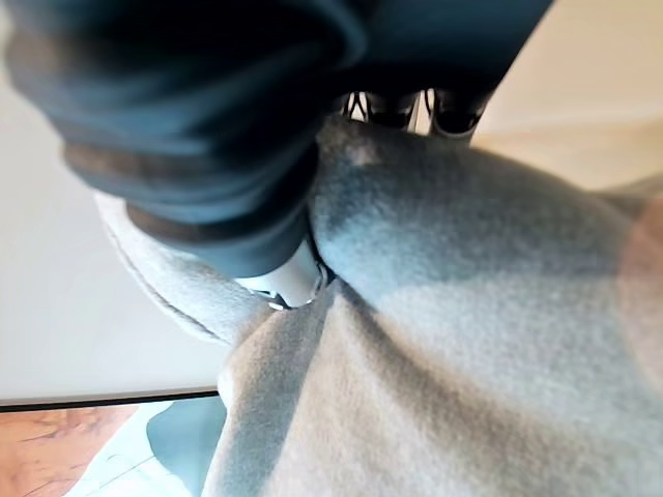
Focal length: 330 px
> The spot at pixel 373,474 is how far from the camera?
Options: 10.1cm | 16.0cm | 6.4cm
10.1cm
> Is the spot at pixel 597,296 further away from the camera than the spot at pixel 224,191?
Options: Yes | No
Yes
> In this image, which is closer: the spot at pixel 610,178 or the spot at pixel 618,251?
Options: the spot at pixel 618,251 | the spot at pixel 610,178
the spot at pixel 618,251
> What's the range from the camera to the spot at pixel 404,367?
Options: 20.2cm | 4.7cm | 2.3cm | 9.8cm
9.8cm
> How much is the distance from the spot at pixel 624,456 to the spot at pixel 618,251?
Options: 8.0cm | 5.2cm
5.2cm
